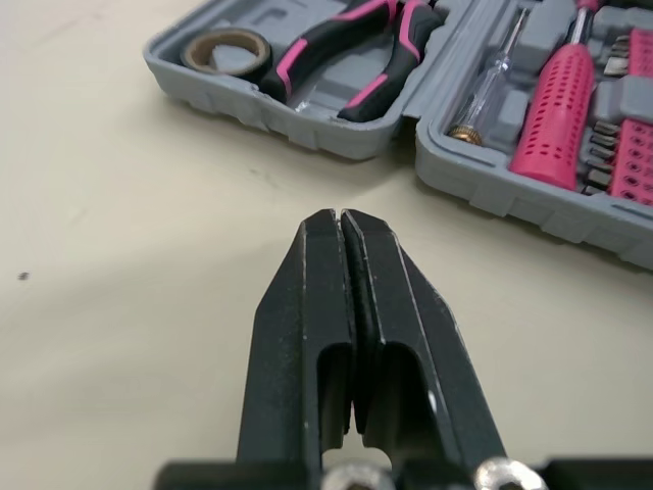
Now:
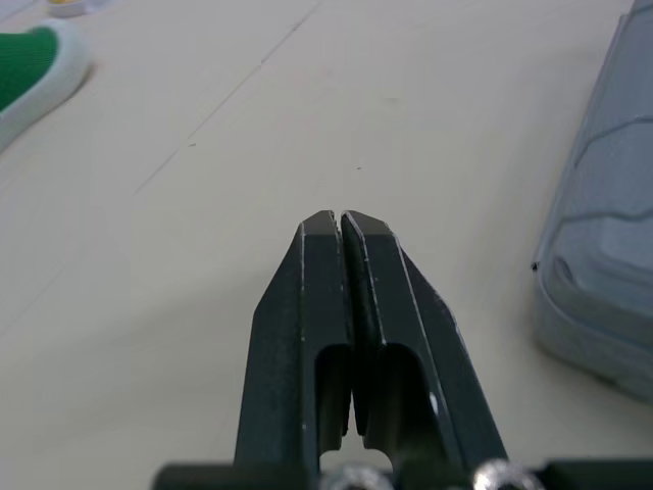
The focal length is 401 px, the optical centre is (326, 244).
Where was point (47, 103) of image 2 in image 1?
out of view
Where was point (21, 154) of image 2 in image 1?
out of view
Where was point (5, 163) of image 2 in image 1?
out of view
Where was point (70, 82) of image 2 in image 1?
out of view
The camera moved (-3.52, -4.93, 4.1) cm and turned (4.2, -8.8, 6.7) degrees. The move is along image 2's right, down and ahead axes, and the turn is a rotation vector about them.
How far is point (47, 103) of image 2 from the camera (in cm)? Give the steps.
Match in image 1: out of view, so can't triangulate
Depth by eye ≈ 29.8 cm
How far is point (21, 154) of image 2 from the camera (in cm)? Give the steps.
Match in image 1: out of view, so can't triangulate
Depth by eye ≈ 29.8 cm
